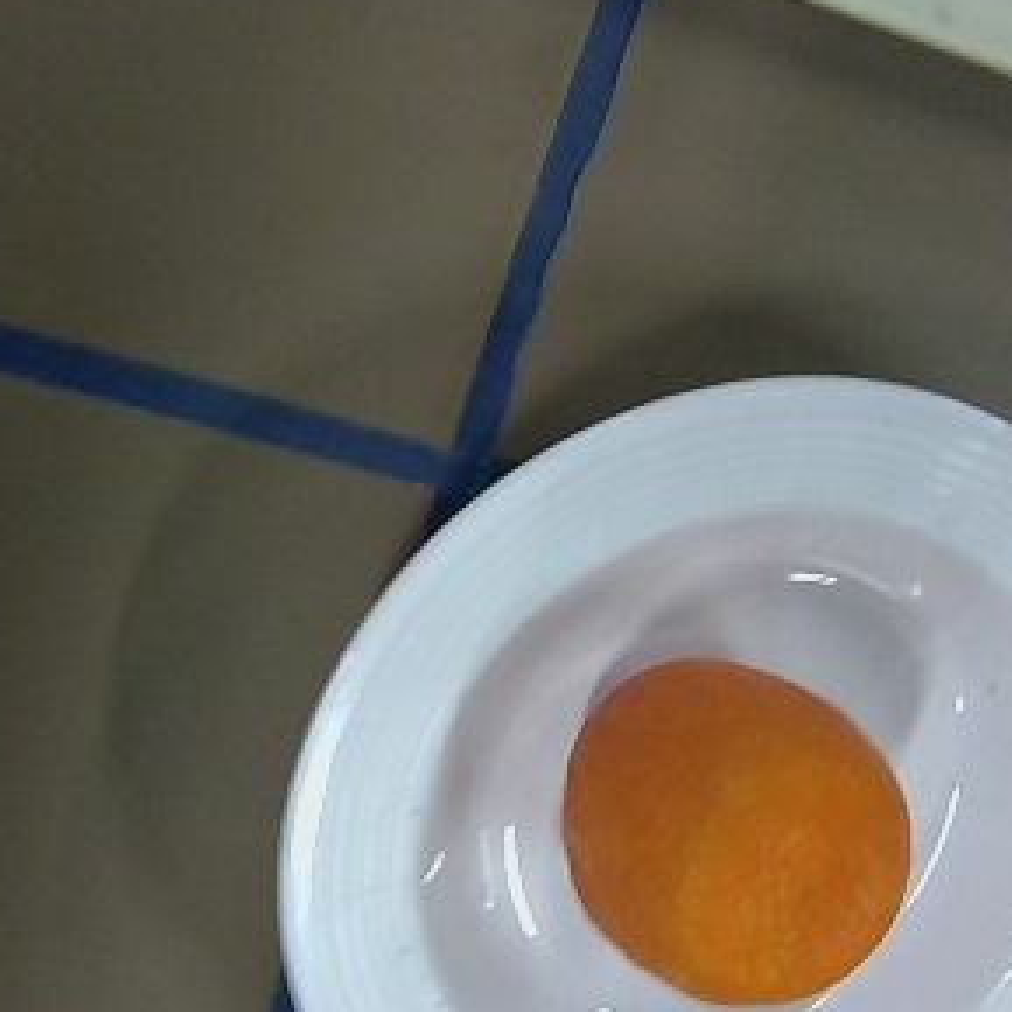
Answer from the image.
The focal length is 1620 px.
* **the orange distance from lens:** 0.33 meters
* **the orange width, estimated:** 0.08 meters
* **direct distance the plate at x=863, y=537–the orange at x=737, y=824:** 0.08 meters
